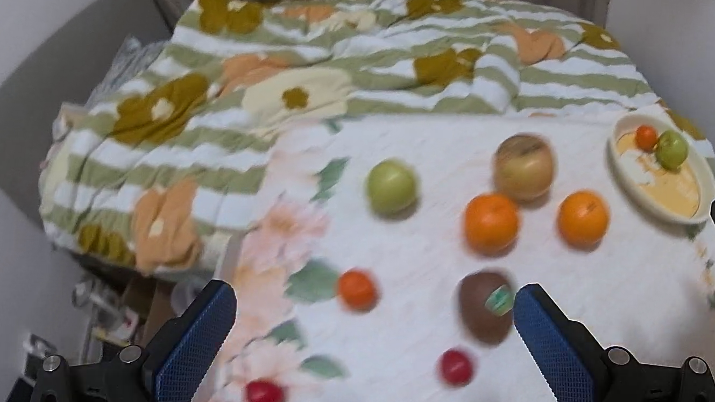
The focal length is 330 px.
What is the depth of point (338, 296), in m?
0.28
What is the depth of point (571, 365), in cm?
6.6
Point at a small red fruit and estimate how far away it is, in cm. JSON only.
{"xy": [263, 395], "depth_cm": 22.6}
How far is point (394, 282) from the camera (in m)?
0.31
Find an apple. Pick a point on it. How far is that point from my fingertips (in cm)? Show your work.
Where the fingertips would meet: pixel (375, 276), depth ~ 13.1 cm
Apple: pixel (392, 182), depth ~ 32.3 cm
Forward = object depth - fingertip depth = 32.3 - 13.1 = 19.2 cm
Right of the fingertips ~ 1.6 cm
Down from the fingertips ~ -4.3 cm
Straight-line distance = sqrt(forward**2 + right**2 + down**2) = sqrt(19.2**2 + 1.6**2 + (-4.3)**2) = 19.7 cm
